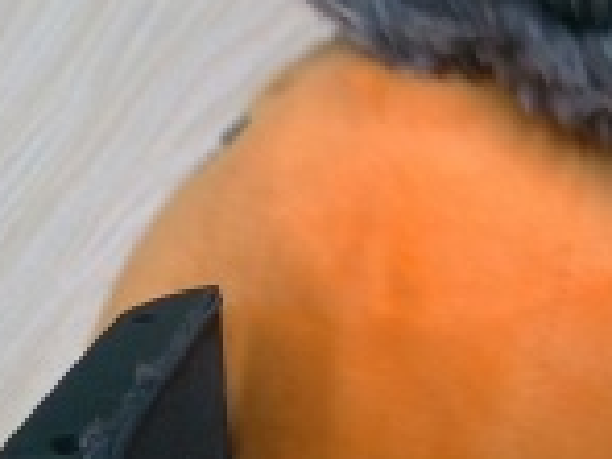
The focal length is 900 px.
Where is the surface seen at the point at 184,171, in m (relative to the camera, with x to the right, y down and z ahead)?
(-0.035, -0.017, 0.277)

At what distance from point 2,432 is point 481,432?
17.5 cm

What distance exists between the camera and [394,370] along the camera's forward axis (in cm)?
8.6

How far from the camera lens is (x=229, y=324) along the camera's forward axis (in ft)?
0.317

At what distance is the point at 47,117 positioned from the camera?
0.303 meters

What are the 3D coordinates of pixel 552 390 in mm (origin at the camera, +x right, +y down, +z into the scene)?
(24, 15, 83)

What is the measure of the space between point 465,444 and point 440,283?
0.016 meters

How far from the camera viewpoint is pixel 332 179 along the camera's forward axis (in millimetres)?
93

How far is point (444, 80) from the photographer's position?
0.096 metres

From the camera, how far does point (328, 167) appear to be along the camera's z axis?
3.71 inches

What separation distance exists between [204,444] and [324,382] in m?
0.013

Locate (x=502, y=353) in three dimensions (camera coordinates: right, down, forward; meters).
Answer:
(0.019, 0.012, 0.084)

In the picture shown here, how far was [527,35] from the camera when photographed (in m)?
0.091

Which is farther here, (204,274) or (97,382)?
(204,274)

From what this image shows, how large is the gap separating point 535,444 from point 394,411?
1.4cm

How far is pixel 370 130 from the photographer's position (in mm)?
94

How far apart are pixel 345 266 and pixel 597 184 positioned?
27mm

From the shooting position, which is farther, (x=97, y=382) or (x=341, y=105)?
(x=341, y=105)

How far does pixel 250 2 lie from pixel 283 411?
0.254m

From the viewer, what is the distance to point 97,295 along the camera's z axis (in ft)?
0.826
